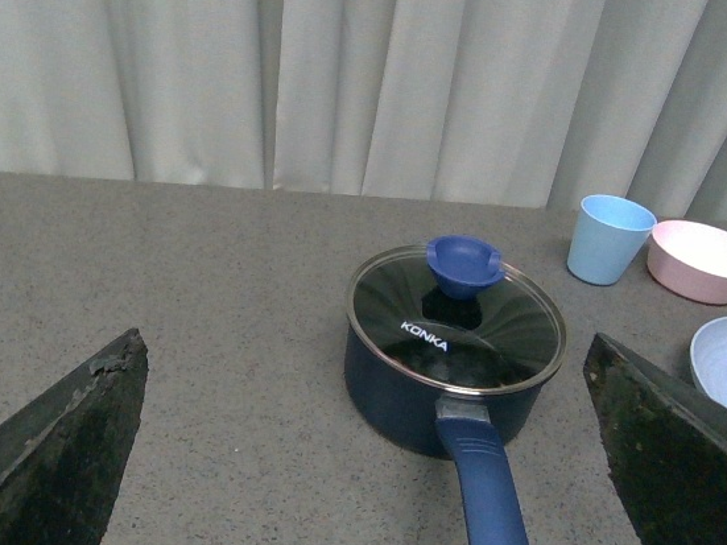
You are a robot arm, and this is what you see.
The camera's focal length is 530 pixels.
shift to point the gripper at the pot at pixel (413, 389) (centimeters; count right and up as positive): (5.8, -19.3)
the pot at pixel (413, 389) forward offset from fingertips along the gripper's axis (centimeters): 18.5
